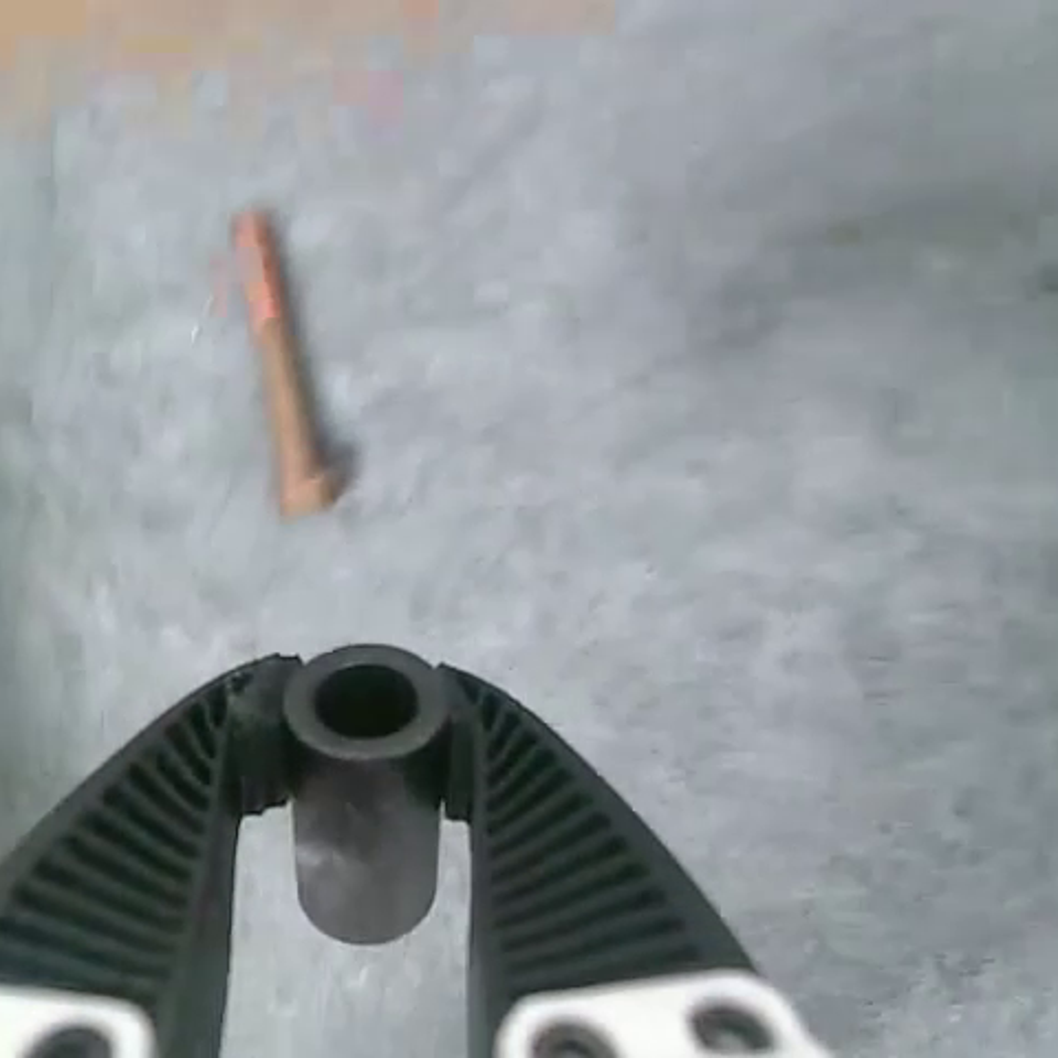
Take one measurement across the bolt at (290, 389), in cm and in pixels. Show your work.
True size ≈ 8.0 cm
Opposite edges: (259, 211), (312, 513)
Size in pixels = √((312 - 259)² + (513 - 211)²) = 307 px
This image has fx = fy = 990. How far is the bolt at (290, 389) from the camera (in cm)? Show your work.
Depth = focal length × true size / size in pixels = 990 × 8.0 / 307 = 25.8 cm
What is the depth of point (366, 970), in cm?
28.4
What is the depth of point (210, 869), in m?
0.095
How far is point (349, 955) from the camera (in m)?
0.284
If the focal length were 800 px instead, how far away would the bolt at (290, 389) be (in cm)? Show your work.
Depth = focal length × true size / size in pixels = 800 × 8.0 / 307 = 20.8 cm
